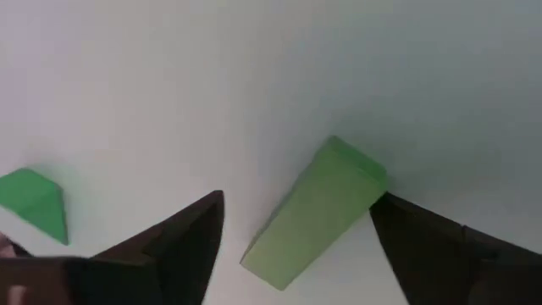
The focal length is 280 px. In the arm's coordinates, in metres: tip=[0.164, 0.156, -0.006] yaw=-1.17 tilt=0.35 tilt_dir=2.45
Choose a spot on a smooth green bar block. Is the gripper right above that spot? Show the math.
Smooth green bar block: pixel (315, 213)
Where the gripper would land: (299, 201)
Offset right in the picture: about 0.009 m
Offset up in the picture: about 0.005 m (measured in the arm's xy plane; from this camera angle, the point appears below the landing spot)
Picture right, in the arm's axes = (cos(yaw), sin(yaw)) = (cos(-1.17), sin(-1.17)) = (0.390, -0.921)
Picture up, in the arm's axes = (-sin(yaw), cos(yaw)) = (0.921, 0.390)
Move = offset right * picture right + offset up * picture up = 0.009 * (0.390, -0.921) + 0.005 * (0.921, 0.390) = (0.008, -0.006) m
Target = tip + move = (0.164, 0.156) + (0.008, -0.006) = (0.172, 0.150) m
Distance to move = sqrt(0.008^2 + (-0.006)^2) = 0.010 m
Lined up (within 0.02 m)? 0.010 < 0.02, so yes
